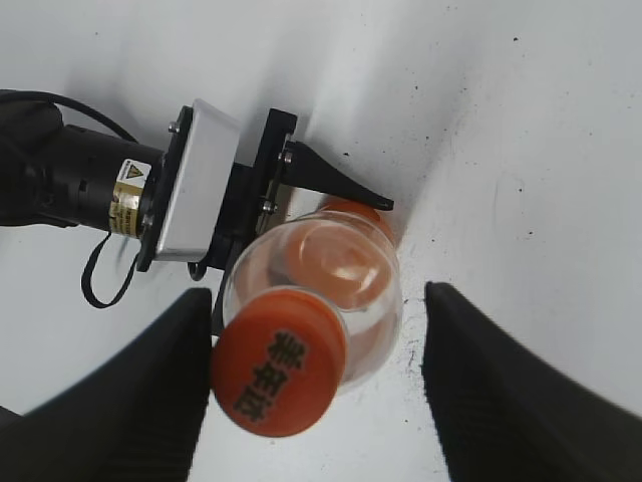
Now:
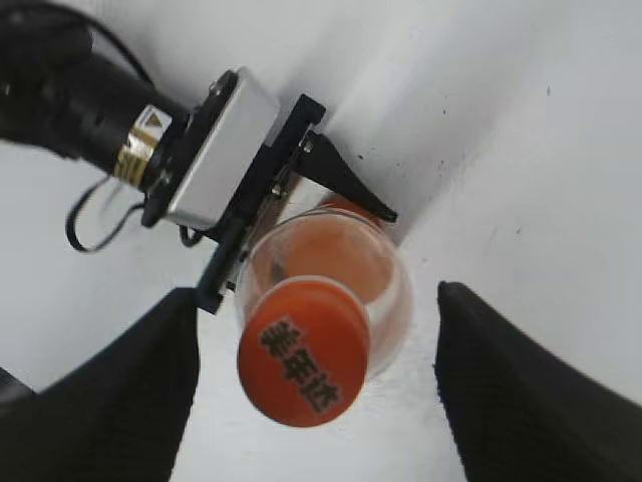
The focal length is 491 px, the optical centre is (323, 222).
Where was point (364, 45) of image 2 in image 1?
[322, 45]
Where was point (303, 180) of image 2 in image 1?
[296, 190]
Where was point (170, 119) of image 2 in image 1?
[149, 167]
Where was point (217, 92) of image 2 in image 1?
[177, 130]
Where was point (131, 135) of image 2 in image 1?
[116, 190]
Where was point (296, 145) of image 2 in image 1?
[276, 158]
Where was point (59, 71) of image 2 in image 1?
[35, 148]
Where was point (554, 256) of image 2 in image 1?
[564, 203]
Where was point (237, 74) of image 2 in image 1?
[192, 108]
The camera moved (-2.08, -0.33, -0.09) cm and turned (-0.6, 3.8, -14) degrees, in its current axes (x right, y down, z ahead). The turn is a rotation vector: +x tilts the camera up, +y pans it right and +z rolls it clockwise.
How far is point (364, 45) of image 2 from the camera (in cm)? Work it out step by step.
In image 1: (322, 45)
Lens distortion: small
Without the rotation = (322, 45) rotated by (0.6, -3.8, 14) degrees = (333, 40)
Parallax in x = 333 - 364 = -31 px
Pixels from centre = 333 - 323 = 10 px
Depth = (focal length * move right - pixels from centre * move ahead) / parallax = (491 * (-2.08) - 10 * (-0.09)) / (-31) = (-1021.28 - (-0.9)) / (-31) = -1020.38 / (-31) = 32.9 cm
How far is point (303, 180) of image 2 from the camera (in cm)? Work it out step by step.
In image 1: (296, 190)
Lens distortion: small
Without the rotation = (296, 190) rotated by (0.6, -3.8, 14) degrees = (273, 175)
Parallax in x = 273 - 303 = -30 px
Pixels from centre = 273 - 323 = -50 px
Depth = (focal length * move right - pixels from centre * move ahead) / parallax = (491 * (-2.08) - (-50) * (-0.09)) / (-30) = (-1021.28 - 4.5) / (-30) = -1025.78 / (-30) = 34.2 cm
